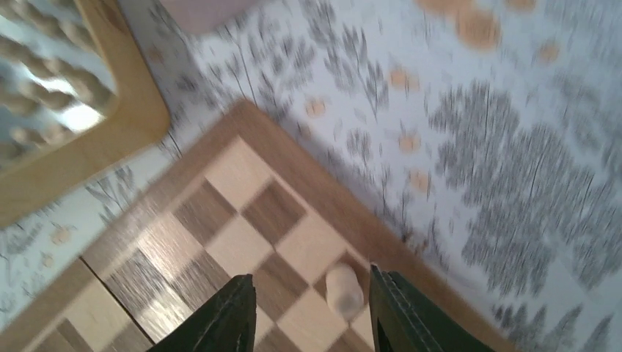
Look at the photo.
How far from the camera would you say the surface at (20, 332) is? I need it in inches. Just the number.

7.4

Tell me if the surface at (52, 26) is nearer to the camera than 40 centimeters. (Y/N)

Y.

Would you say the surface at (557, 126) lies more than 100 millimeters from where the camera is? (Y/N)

Y.

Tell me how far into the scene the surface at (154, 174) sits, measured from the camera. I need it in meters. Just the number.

0.224

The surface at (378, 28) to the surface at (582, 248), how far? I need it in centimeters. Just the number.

20.0

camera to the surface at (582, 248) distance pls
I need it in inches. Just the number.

7.9

